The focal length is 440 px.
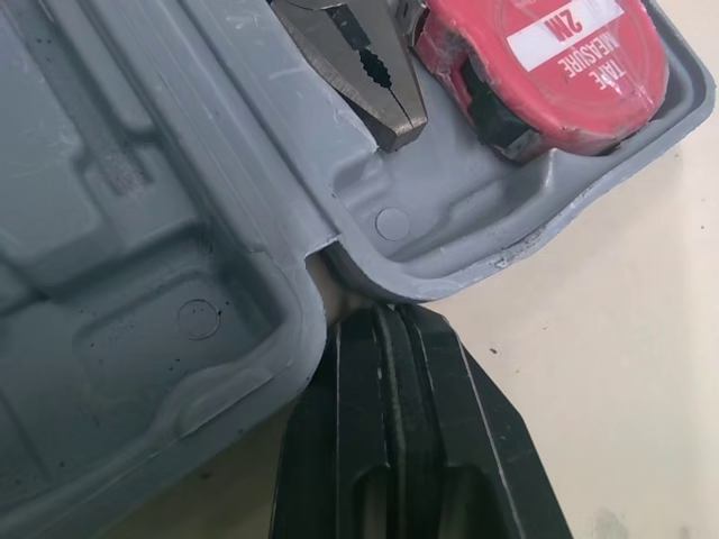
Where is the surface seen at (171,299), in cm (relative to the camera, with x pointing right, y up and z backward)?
(-3.4, -0.4, -7.9)

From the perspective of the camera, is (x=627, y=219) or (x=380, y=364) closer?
(x=380, y=364)

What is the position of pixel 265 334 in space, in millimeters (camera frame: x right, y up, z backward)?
(-16, -10, -76)

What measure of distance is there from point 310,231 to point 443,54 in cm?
5.9

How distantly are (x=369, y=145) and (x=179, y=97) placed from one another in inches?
1.40

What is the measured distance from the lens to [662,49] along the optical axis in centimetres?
10.7

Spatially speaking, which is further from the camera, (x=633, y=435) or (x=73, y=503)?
(x=633, y=435)

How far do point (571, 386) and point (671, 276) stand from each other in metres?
0.05

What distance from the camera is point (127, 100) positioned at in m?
0.08

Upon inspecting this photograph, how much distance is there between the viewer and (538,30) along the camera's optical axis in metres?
0.10

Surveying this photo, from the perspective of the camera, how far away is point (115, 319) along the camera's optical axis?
0.259 feet

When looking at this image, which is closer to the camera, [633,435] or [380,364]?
[380,364]

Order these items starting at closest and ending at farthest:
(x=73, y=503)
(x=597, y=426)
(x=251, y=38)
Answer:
1. (x=73, y=503)
2. (x=251, y=38)
3. (x=597, y=426)

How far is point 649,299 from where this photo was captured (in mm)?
122

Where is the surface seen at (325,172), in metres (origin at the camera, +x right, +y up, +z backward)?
(-0.006, 0.019, -0.081)

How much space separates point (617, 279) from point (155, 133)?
4.66 inches

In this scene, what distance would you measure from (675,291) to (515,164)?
2.49 inches

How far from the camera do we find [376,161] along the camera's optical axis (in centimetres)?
9.7

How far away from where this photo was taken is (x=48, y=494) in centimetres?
6.3

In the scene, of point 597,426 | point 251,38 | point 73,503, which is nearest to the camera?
point 73,503

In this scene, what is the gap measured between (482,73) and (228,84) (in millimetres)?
55

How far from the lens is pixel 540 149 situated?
10.2 cm

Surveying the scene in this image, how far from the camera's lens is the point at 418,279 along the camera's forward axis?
0.08 meters
